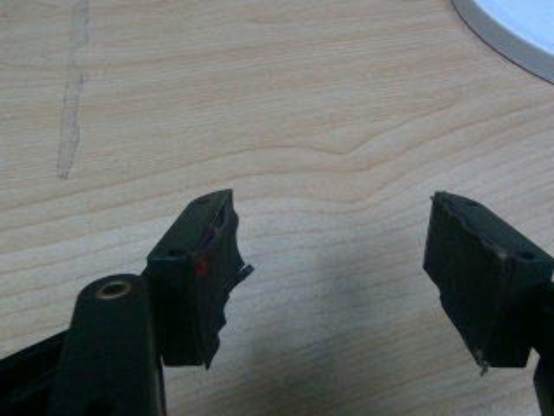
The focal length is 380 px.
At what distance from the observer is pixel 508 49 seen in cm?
18.7

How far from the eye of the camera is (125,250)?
0.487 feet

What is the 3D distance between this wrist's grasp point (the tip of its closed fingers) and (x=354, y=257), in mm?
35

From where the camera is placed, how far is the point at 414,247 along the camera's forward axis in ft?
0.456

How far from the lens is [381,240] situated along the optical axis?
142 mm

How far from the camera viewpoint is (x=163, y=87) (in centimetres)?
19.7

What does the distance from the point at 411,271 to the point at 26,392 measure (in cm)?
11.5

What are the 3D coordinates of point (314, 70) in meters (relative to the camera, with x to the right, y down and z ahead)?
(0.020, -0.072, 0.196)

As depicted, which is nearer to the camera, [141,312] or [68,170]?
[141,312]

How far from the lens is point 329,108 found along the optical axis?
18.0 cm

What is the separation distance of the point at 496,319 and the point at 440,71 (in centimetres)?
15.4

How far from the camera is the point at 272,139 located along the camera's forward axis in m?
0.173

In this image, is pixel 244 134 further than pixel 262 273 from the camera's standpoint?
Yes

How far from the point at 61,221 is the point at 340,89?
13.9cm

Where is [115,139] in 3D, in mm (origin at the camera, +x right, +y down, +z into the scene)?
(-76, -32, 180)

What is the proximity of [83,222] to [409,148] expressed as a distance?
5.56 inches

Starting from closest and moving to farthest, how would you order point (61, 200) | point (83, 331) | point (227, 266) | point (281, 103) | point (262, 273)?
point (83, 331), point (227, 266), point (262, 273), point (61, 200), point (281, 103)

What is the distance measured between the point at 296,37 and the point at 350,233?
127mm

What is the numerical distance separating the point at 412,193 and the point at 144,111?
5.24 inches

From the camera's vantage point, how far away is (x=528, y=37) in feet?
0.581

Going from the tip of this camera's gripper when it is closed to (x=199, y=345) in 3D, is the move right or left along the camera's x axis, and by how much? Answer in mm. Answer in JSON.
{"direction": "left", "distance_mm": 32}

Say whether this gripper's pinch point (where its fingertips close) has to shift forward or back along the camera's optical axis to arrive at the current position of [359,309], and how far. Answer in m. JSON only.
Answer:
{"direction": "forward", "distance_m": 0.018}

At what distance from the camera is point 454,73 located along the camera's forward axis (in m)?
0.187

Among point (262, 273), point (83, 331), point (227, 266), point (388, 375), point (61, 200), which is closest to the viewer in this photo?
point (83, 331)

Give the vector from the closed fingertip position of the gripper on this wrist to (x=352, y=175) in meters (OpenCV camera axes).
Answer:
(0.016, -0.016, 0.048)

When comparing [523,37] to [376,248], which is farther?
[523,37]

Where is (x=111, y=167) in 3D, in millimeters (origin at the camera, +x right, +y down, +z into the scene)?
(-73, -18, 172)
